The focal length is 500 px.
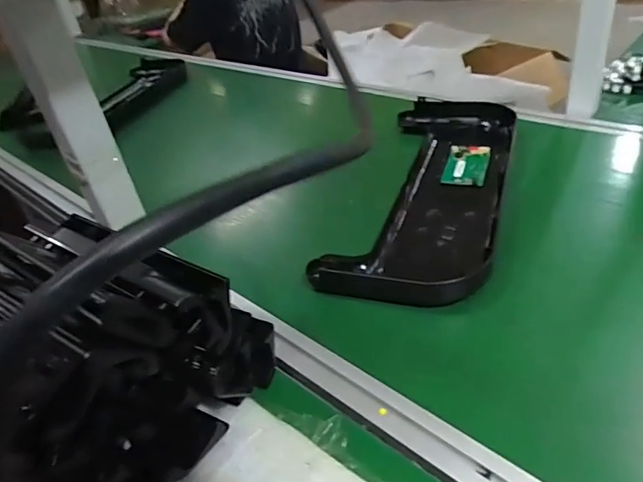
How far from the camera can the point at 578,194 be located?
68.6cm

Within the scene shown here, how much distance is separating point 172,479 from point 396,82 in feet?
4.56

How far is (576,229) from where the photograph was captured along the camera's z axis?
2.075 ft

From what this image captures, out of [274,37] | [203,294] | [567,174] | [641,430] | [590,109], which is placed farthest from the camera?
[274,37]

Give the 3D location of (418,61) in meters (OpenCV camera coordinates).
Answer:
(0.306, -0.568, 1.574)

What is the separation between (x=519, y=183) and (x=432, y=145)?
0.594 feet

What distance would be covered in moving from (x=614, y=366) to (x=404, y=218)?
30.0 centimetres

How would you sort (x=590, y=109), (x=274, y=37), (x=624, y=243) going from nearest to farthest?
(x=624, y=243), (x=590, y=109), (x=274, y=37)

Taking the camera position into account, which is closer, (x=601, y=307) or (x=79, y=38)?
(x=601, y=307)

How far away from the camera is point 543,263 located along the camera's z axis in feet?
1.94

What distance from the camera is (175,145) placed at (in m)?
1.57

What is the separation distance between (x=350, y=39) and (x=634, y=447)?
1.34 m

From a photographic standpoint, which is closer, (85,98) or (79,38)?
(85,98)

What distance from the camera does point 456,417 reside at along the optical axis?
54.2 centimetres

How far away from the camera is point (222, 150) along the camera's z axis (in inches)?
69.43

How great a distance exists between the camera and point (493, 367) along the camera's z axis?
0.56m

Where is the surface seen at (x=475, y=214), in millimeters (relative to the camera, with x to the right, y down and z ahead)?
(209, -36, 677)

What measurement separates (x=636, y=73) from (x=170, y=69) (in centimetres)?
116.5

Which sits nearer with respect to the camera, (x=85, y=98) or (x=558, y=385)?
(x=85, y=98)

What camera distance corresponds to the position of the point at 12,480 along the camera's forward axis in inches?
12.70

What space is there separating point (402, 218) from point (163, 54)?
3.637 ft

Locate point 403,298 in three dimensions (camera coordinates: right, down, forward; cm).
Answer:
(9.2, 6.6, 56.4)

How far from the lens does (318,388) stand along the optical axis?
0.49 meters
